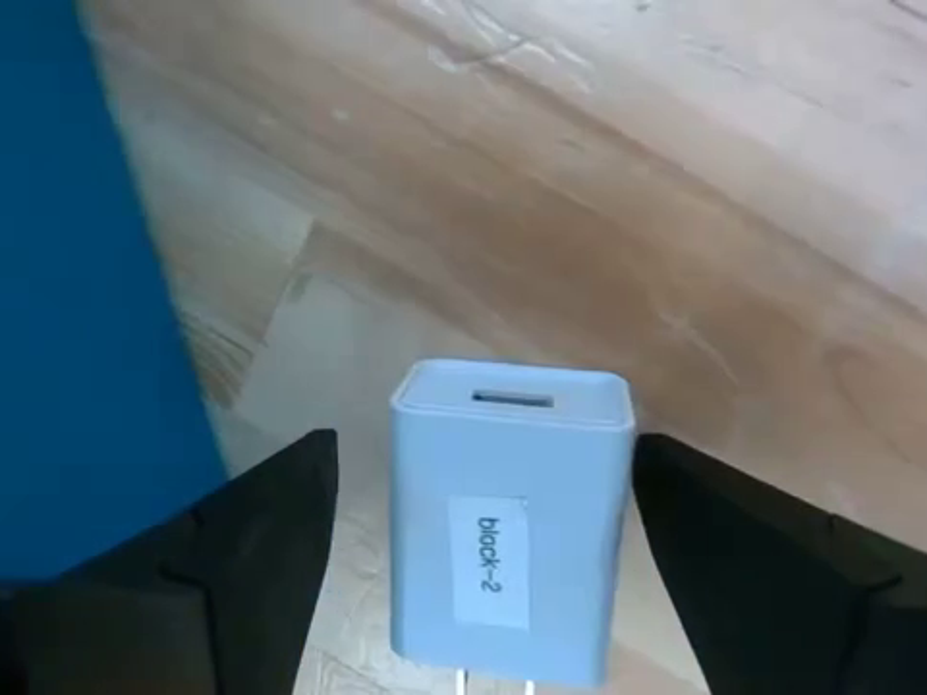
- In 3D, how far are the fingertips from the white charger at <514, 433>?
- 26 millimetres
